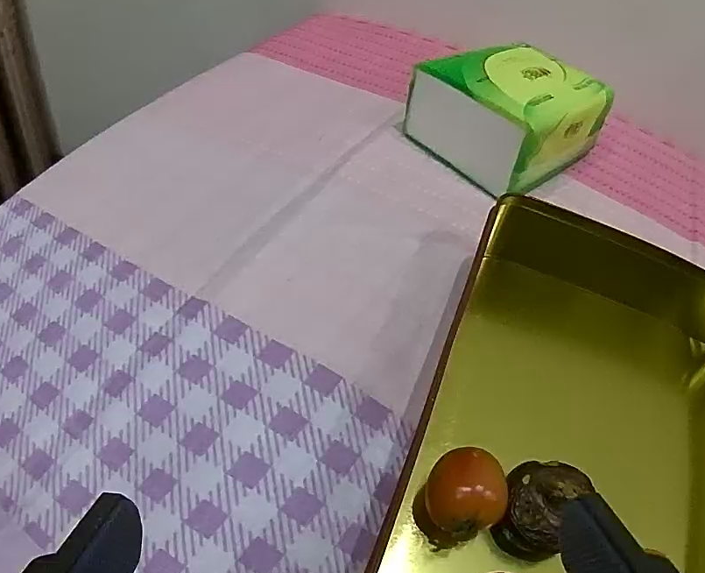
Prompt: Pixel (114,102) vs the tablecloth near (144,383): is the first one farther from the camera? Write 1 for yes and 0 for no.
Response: 1

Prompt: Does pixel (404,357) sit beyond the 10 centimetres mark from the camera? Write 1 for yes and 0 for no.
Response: 1

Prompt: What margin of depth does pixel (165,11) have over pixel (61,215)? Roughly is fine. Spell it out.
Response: Thirty-six centimetres.

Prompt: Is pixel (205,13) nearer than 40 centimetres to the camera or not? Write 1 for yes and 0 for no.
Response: 0

